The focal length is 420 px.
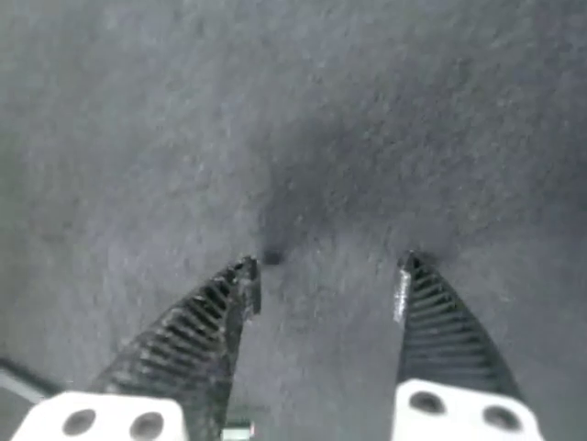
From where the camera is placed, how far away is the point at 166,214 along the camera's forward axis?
0.388 feet

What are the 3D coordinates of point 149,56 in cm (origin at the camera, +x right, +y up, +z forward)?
(-3.3, 3.8, 10.1)

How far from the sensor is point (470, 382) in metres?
0.081

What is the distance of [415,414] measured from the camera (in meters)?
0.072

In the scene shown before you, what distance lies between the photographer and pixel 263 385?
0.472 ft

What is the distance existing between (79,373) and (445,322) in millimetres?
122

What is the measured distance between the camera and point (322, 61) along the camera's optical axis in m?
0.100

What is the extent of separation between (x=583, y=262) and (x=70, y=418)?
0.439ft

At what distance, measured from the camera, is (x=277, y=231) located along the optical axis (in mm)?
119

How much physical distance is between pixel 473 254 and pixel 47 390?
15.0cm

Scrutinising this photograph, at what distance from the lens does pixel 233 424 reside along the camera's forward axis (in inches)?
5.98

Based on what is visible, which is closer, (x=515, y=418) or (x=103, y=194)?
(x=515, y=418)

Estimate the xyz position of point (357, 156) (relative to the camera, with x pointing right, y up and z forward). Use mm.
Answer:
(18, 15, 109)

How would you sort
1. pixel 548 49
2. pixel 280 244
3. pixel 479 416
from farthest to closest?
pixel 280 244 > pixel 548 49 > pixel 479 416

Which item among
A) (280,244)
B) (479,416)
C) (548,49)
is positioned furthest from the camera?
(280,244)

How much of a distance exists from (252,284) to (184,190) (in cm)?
3.2

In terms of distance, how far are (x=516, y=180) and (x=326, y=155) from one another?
2.02 inches

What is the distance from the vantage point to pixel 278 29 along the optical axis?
0.097 metres

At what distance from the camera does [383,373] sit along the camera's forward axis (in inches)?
5.54

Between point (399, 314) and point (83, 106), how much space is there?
9.9cm

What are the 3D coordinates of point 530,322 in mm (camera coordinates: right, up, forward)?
(75, -34, 130)

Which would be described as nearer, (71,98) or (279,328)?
(71,98)

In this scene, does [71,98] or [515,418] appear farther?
[71,98]
